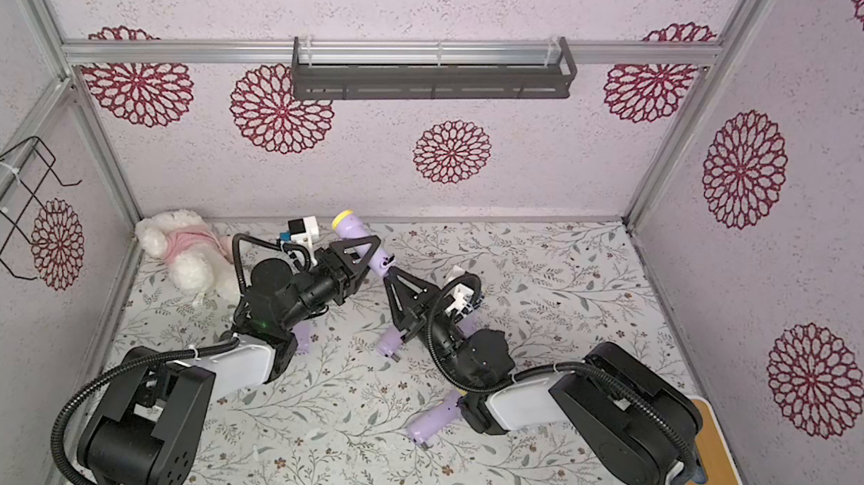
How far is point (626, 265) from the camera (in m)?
1.150
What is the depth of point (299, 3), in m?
0.892
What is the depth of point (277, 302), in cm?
70.0
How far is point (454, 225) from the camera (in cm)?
122.8
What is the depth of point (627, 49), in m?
0.947
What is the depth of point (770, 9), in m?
0.865
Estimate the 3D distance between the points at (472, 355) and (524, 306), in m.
0.435
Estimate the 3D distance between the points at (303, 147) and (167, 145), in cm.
28.6
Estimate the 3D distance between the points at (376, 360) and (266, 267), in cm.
37.8
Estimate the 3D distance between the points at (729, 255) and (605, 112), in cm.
36.0
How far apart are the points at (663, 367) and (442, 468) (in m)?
0.478
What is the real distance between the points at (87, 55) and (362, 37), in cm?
49.1
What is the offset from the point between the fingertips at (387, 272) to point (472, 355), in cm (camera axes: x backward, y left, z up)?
12.7, -10.7, -10.9
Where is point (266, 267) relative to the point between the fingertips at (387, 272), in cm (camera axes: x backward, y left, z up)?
11.3, 16.9, 0.7
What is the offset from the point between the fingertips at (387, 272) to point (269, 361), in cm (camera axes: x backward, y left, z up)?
13.4, 16.0, -11.6
